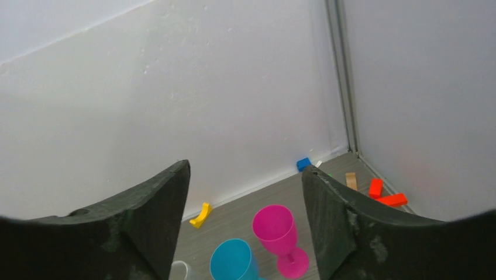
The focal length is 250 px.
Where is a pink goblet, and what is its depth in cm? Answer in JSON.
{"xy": [272, 224], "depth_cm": 54.2}
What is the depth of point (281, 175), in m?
0.823
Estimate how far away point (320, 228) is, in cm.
11.3
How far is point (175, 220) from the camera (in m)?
0.125
